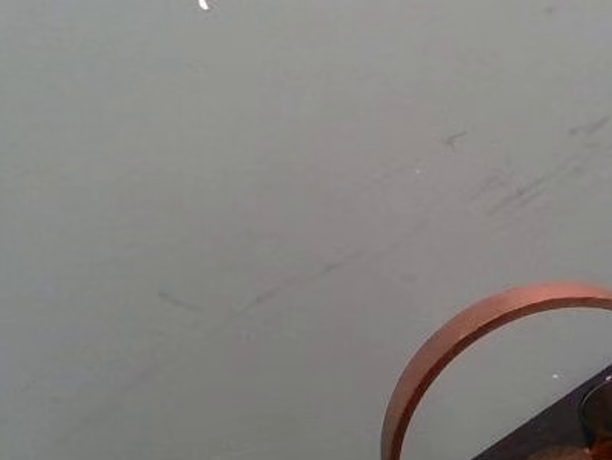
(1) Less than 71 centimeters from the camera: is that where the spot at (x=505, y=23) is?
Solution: Yes
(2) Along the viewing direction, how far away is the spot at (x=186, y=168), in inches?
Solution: It's 15.2 inches away.
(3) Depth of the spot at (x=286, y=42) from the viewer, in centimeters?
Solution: Close to 38.7 centimeters.
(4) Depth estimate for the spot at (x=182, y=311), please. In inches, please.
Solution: Roughly 15.5 inches from the viewpoint.
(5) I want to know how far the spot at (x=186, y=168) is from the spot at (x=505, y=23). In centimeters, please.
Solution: I get 23.6 centimeters.
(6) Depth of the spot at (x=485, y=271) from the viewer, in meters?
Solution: 0.436 meters, roughly.
